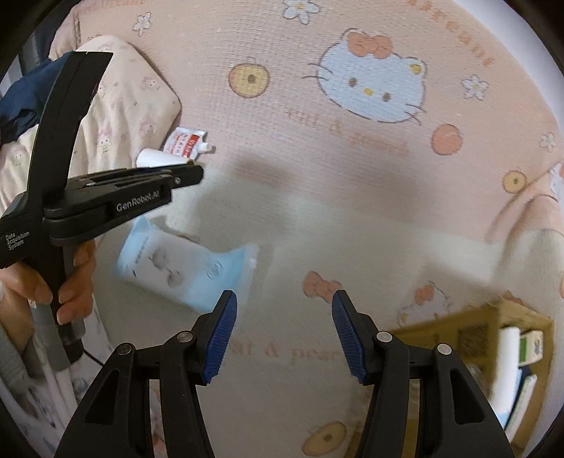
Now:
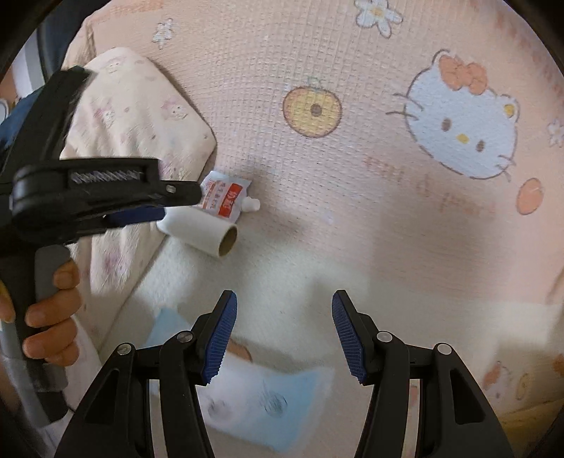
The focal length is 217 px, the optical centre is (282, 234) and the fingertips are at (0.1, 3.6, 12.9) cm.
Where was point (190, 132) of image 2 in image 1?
[162, 99]
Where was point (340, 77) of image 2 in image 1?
[268, 55]
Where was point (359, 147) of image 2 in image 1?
[281, 102]
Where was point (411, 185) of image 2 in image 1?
[324, 127]
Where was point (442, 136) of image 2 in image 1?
[349, 90]
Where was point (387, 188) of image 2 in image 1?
[305, 130]
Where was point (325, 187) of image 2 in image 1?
[258, 132]
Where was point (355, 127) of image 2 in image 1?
[278, 88]
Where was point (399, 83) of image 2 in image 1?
[313, 56]
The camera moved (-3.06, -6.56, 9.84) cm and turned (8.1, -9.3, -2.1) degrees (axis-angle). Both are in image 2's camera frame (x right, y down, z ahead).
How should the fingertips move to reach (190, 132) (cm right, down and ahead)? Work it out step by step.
Match in image 1: (162, 99)
Lens distortion: too large to triangulate
Depth ≈ 23.8 cm
Right of the camera ≈ -11.8 cm
Down from the camera ≈ -13.2 cm
From the fingertips = (right, down, depth) - fingertips = (-11.8, -13.2, 23.8) - (0.1, 3.6, 12.9) = (-11.9, -16.8, 10.9) cm
Would the fingertips close on that exact spot? no
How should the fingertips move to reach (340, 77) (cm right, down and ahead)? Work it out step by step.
Match in image 1: (268, 55)
Lens distortion: too large to triangulate
Depth ≈ 17.8 cm
Right of the camera ≈ 6.1 cm
Down from the camera ≈ -16.6 cm
From the fingertips = (right, down, depth) - fingertips = (6.1, -16.6, 17.8) - (0.1, 3.6, 12.9) = (6.0, -20.2, 4.9) cm
Would the fingertips close on that exact spot? no
